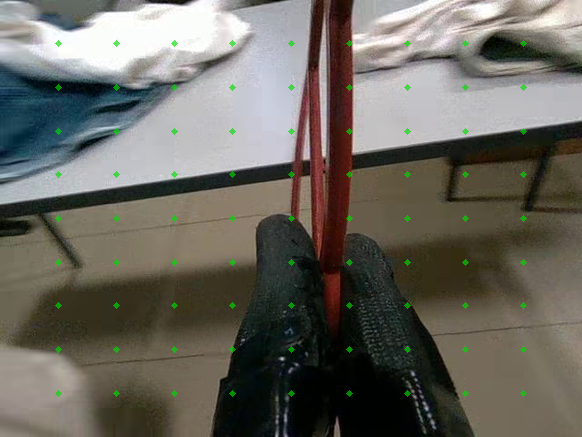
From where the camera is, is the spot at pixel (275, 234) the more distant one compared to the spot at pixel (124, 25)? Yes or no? No
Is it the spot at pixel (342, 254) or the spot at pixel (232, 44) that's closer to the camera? The spot at pixel (342, 254)
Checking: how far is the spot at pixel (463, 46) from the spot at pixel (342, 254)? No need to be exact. 336 mm
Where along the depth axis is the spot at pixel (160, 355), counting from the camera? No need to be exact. 922 mm
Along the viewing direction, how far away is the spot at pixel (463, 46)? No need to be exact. 331 mm
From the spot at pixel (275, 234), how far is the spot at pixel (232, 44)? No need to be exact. 536 mm
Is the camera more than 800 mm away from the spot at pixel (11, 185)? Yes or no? No
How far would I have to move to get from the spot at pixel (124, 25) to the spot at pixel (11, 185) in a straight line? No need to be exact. 295 mm
